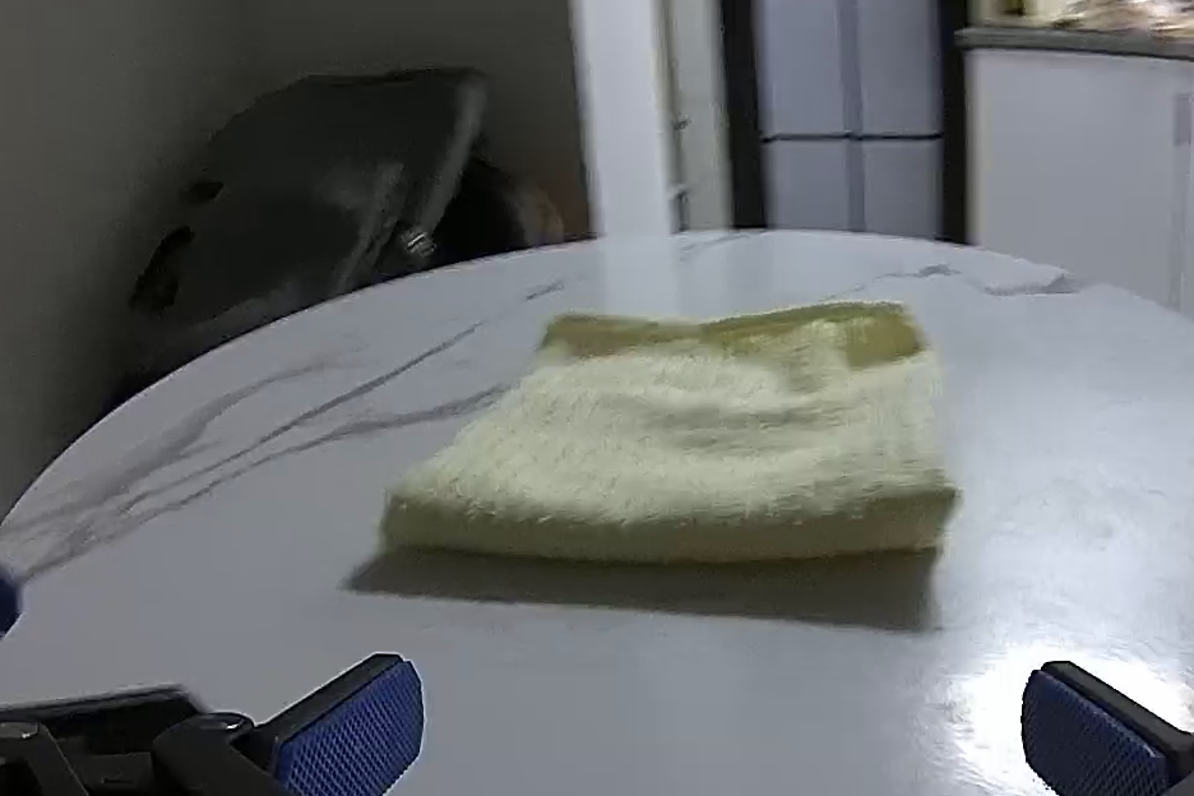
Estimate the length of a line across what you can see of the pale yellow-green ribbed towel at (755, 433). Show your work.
Physical span ≈ 16.3 cm
Endpoints: (448, 447), (935, 426)
Span in pixels = √((935 − 448)² + (447 − 426)²) = 487 px
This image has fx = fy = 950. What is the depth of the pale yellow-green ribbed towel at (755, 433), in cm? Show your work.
Depth = focal length × physical span ÷ span in pixels = 950 × 16.3 ÷ 487 = 31.8 cm
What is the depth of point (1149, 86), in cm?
181.7
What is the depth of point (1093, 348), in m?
0.419
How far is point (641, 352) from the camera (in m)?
0.395
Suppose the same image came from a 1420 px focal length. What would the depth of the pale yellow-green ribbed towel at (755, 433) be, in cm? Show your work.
Depth = focal length × physical span ÷ span in pixels = 1420 × 16.3 ÷ 487 = 47.5 cm
